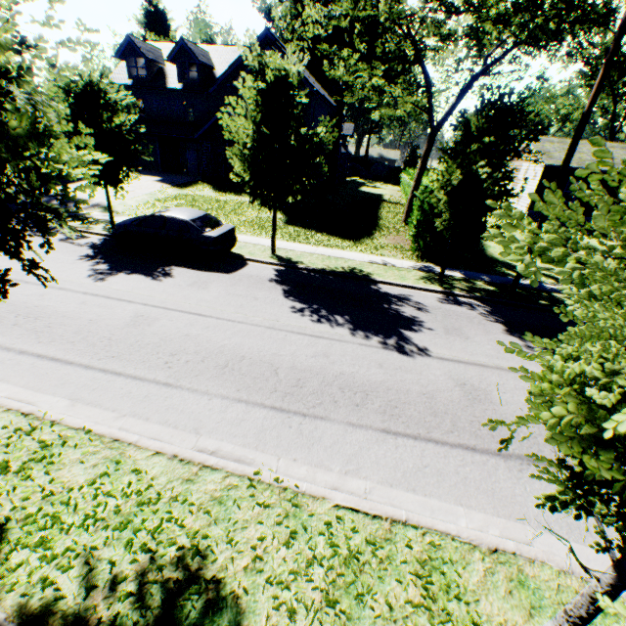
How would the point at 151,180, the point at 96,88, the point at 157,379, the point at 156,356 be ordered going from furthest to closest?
1. the point at 151,180
2. the point at 96,88
3. the point at 156,356
4. the point at 157,379

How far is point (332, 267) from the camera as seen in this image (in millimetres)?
12766

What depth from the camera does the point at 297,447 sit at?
5.03 m

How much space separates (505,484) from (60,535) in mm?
5902

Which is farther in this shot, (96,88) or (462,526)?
(96,88)

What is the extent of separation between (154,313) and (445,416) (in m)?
7.41

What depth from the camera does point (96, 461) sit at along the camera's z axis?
4.37m

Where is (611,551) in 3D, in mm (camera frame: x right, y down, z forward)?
(2252, 1795, 2359)

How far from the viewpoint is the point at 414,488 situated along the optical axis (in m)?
4.59

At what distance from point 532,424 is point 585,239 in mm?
21385

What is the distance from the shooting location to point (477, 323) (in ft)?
31.8

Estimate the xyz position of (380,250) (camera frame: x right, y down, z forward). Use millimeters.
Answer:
(3452, -3200, 16125)

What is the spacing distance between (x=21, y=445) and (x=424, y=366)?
7360mm

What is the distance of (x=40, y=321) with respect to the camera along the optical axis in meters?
7.49

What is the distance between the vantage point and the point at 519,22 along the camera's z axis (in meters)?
11.4

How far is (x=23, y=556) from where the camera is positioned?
11.0ft

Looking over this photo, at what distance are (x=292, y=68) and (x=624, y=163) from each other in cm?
1114

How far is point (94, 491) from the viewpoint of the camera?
4.00m

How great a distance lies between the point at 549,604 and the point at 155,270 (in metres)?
12.0

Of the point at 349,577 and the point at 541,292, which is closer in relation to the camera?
the point at 349,577

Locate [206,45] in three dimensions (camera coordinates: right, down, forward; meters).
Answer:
(-10.22, -25.76, 30.14)

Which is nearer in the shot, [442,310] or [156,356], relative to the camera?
[156,356]

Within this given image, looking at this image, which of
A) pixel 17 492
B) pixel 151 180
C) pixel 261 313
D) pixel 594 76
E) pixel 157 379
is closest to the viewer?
pixel 17 492
